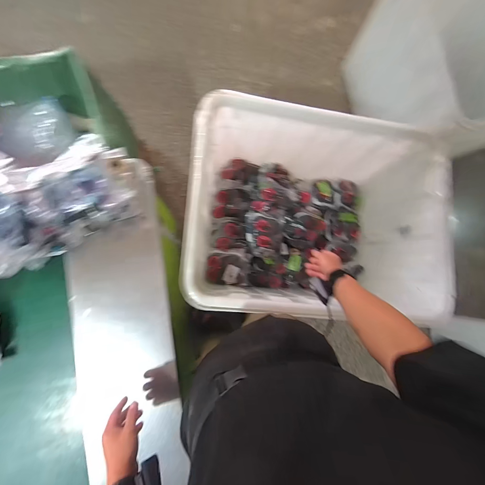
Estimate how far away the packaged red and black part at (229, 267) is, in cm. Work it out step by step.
Edges: (205, 269), (248, 269)
Real size: about 18.7 cm
Apparent size = 248 - 205 = 43 px
Focal length: about 240 px
Depth = focal length * real size / apparent size = 240 * 18.7 / 43 = 104.4 cm
